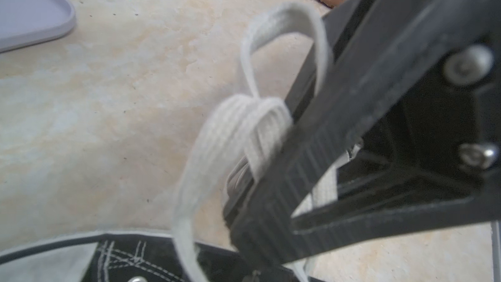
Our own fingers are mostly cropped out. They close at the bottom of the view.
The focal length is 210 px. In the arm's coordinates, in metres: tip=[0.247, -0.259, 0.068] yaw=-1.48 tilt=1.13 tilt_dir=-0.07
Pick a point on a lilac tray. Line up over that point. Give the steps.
Lilac tray: at (14, 12)
Where the gripper would land: (265, 281)
Offset right in the image ≈ -0.219 m
Offset up in the image ≈ 0.196 m
Image right, in the arm's axes = (cos(yaw), sin(yaw)) = (cos(-1.48), sin(-1.48)) = (0.091, -0.996)
Image up, in the arm's axes = (-sin(yaw), cos(yaw)) = (0.996, 0.091)
Move = offset right × image right + offset up × image up = -0.219 × (0.091, -0.996) + 0.196 × (0.996, 0.091) = (0.175, 0.236) m
Target = tip + move = (0.247, -0.259) + (0.175, 0.236) = (0.422, -0.023) m
Length of the move = √(0.175² + 0.236²) = 0.294 m
Lined up before the move (within 0.02 m)? 0.294 ≥ 0.02, so no
